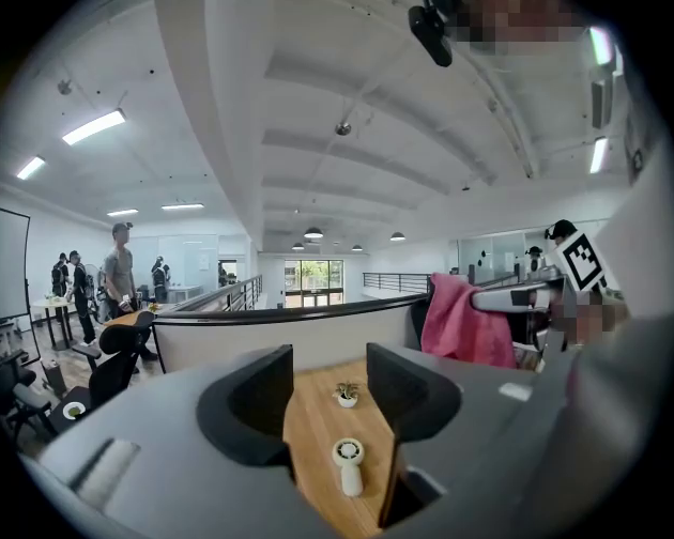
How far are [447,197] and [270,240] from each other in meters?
7.30

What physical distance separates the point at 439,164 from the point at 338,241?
201.57 inches

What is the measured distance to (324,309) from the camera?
2.546 ft

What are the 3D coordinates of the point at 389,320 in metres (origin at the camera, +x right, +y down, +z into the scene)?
(0.298, 0.285, 0.863)

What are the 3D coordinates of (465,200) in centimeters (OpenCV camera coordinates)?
(418.1, -221.8, 421.4)

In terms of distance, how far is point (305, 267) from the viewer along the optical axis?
24.065ft

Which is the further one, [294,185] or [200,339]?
[294,185]

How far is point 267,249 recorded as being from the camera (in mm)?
6942

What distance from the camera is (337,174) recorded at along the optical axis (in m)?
3.80

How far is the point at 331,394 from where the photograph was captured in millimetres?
506

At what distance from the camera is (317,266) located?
24.394 feet

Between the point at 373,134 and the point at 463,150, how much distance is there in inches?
78.49

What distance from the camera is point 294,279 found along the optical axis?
7.36 meters

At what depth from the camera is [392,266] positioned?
6.63 metres

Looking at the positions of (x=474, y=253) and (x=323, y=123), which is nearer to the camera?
(x=323, y=123)

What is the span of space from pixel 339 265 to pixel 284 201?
154.35 inches

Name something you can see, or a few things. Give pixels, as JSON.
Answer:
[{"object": "small white fan", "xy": [348, 464]}]

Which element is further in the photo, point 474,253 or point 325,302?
point 325,302
